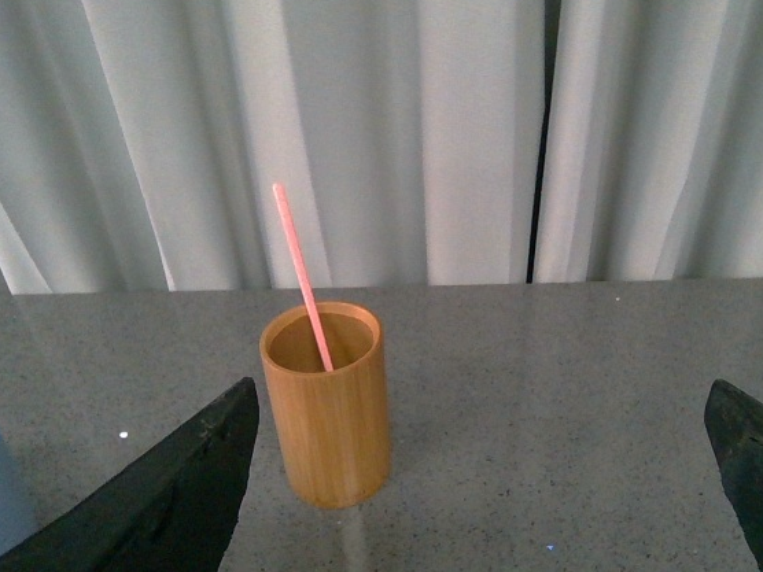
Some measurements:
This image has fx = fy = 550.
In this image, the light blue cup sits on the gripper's left.
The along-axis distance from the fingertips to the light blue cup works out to 0.14 metres.
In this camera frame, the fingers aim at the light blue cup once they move down.
